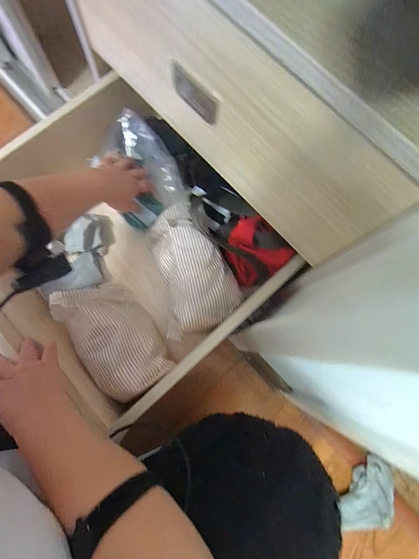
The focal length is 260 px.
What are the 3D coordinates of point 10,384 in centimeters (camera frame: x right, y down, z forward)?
(-24.7, 13.0, 29.5)

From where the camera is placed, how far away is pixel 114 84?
0.466 metres

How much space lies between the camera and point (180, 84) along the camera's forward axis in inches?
13.27

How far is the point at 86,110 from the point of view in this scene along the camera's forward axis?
0.488 meters

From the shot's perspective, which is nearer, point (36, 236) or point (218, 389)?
point (36, 236)

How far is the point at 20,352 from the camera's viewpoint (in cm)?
33.3

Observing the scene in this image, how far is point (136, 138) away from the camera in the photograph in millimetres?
548

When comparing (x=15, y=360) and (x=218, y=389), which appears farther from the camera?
(x=218, y=389)

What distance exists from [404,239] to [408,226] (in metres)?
0.022

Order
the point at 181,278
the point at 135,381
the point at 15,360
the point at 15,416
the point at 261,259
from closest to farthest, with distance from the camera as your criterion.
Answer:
the point at 15,416 → the point at 15,360 → the point at 135,381 → the point at 181,278 → the point at 261,259

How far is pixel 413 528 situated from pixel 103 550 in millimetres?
756

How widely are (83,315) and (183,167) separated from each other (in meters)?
0.380

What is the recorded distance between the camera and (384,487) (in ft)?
1.831

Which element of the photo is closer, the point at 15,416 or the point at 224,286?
the point at 15,416

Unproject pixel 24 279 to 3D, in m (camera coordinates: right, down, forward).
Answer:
(-0.228, 0.001, 0.302)

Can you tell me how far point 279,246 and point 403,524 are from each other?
689 millimetres

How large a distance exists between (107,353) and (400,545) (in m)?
0.769

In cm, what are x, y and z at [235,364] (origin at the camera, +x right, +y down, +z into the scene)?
(6.0, 21.0, 62.2)

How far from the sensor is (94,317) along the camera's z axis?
0.416 meters

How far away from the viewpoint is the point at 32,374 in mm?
303

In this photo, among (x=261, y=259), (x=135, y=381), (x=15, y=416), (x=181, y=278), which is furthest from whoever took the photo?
(x=261, y=259)

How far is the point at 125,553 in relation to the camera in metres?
0.175

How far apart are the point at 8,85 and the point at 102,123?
1.277ft
